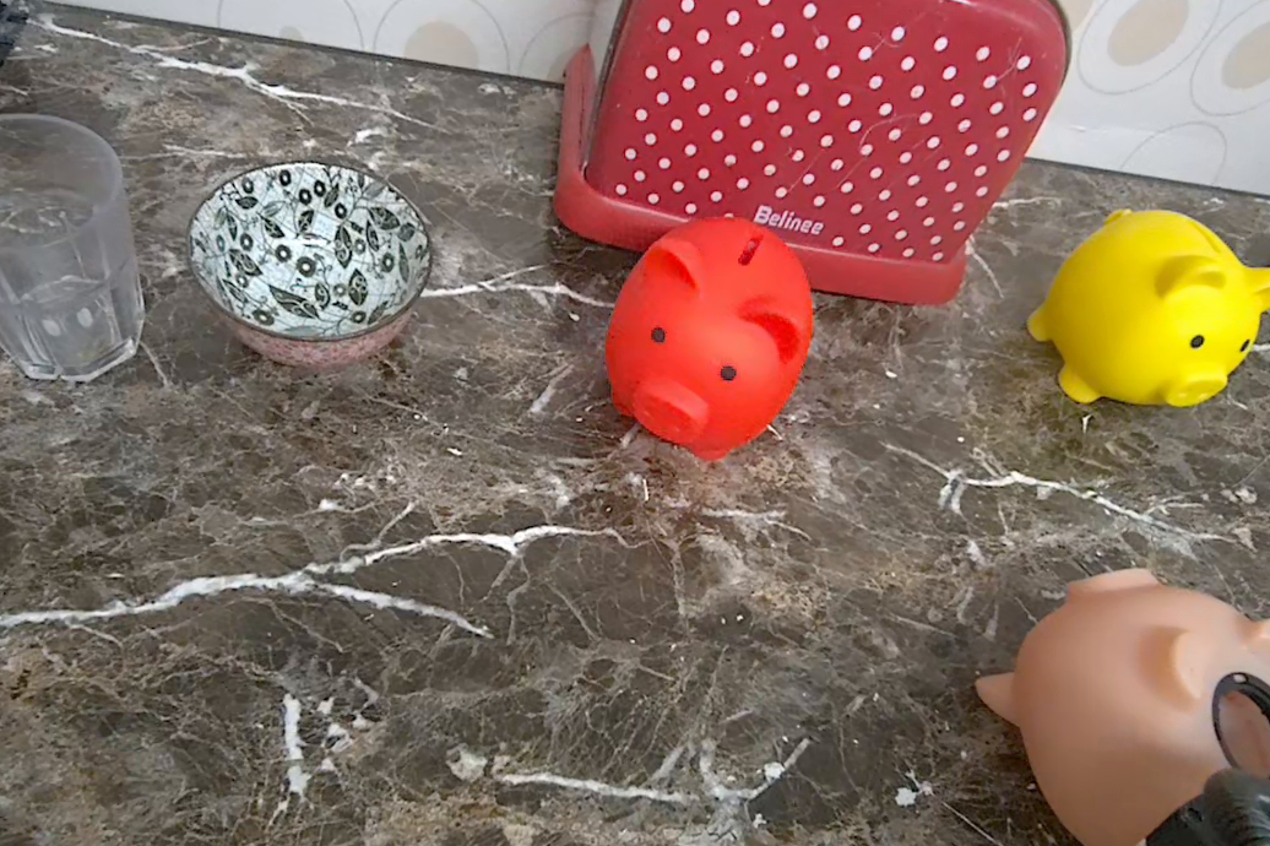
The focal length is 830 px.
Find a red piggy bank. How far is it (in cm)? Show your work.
Pixel: (714, 316)
Endpoints: (659, 435), (763, 228)
Size in pixels = sqrt((763 - 659)**2 + (435 - 228)**2) = 232 px
Real size ~ 11.0 cm
Distance = focal length * real size / size in pixels = 830 * 11.0 / 232 = 39.4 cm
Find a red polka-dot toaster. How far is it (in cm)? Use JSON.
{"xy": [812, 81], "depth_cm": 44.0}
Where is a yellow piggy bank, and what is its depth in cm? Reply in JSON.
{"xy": [1155, 301], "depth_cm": 48.6}
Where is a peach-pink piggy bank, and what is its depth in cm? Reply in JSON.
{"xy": [1106, 694], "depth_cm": 33.4}
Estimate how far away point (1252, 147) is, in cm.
75.6
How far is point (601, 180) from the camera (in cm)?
50.0
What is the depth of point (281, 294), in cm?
44.9
